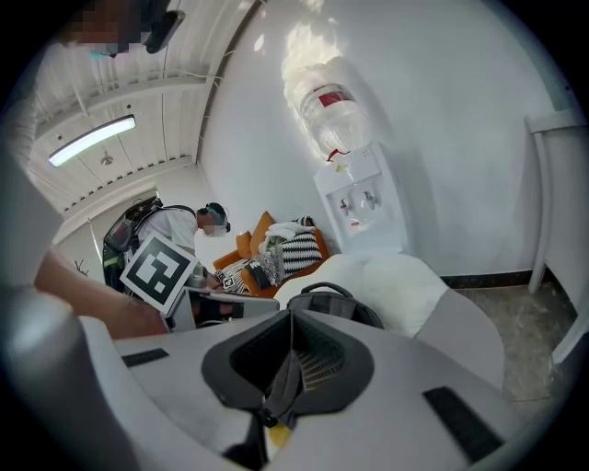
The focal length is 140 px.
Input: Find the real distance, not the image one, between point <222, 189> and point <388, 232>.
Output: 247.5 cm
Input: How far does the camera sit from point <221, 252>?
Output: 267.2 cm
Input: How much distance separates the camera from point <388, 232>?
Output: 45.9 cm
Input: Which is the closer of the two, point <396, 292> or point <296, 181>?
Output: Point <396, 292>
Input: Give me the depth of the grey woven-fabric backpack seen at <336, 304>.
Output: 29.6 cm
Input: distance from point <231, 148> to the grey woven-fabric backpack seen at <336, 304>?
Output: 197.4 cm
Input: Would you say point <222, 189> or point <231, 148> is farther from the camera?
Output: Point <222, 189>
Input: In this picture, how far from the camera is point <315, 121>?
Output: 47.9 cm
